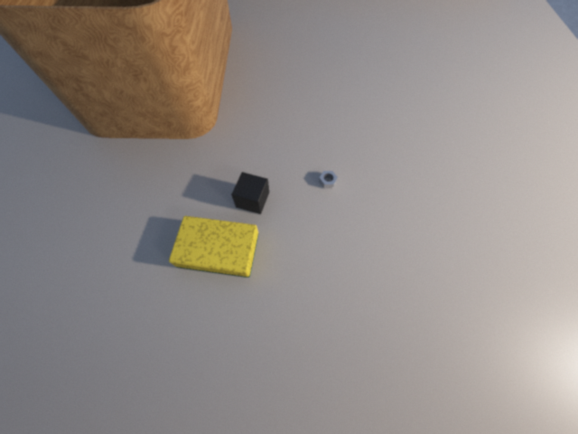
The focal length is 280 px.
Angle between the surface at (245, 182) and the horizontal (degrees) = 0 deg
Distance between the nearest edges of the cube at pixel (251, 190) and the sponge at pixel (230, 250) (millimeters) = 29 mm
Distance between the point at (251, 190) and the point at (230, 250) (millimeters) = 92 mm
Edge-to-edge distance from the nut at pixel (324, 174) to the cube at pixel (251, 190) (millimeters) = 83 mm
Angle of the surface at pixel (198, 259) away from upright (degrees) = 88 deg
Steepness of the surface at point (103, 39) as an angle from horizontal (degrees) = 90 deg
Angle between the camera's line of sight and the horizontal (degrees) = 64 deg
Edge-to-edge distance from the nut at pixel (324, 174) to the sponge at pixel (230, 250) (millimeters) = 129 mm
